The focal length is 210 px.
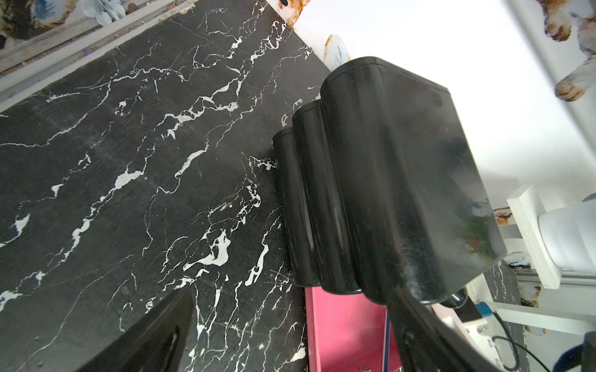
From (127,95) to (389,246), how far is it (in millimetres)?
316

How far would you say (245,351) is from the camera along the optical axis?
9.27 inches

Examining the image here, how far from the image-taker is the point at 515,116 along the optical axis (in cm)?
40.2

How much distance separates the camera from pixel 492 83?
0.381 meters

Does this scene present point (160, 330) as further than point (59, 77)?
No

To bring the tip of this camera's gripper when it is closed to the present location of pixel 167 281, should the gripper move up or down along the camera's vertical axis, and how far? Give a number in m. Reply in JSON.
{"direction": "down", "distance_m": 0.046}

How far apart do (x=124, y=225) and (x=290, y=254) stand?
18.5 cm

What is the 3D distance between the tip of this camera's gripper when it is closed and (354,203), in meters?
0.108

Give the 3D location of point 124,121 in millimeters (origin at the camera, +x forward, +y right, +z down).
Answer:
(236, -189, -64)

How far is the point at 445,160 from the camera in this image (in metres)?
0.198

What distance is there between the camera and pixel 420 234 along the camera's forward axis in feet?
0.506

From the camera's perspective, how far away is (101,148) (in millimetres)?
219

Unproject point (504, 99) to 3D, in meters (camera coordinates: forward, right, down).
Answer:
(0.391, 0.400, -0.146)

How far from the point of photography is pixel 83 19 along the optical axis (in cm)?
28.2

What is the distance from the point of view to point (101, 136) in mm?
222

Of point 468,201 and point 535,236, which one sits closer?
point 468,201

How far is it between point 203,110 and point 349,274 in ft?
0.865

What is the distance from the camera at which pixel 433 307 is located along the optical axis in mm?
232

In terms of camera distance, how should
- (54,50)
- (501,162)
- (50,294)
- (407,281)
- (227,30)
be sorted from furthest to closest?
(501,162), (227,30), (54,50), (50,294), (407,281)

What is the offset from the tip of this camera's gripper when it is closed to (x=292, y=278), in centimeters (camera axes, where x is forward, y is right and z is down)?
(19.1, 0.1, 7.4)

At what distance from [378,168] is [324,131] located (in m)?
0.073

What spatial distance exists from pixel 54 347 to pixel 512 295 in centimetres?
97.2

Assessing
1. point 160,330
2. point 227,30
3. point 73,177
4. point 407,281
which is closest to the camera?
point 160,330

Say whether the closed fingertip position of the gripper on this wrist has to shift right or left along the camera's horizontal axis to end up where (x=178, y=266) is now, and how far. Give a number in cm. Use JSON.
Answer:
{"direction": "left", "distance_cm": 12.2}

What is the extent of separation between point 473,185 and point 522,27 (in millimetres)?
297

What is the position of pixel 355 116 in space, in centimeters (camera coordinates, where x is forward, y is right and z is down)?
(18.1, 5.5, -5.4)

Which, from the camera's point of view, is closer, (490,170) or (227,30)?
(227,30)
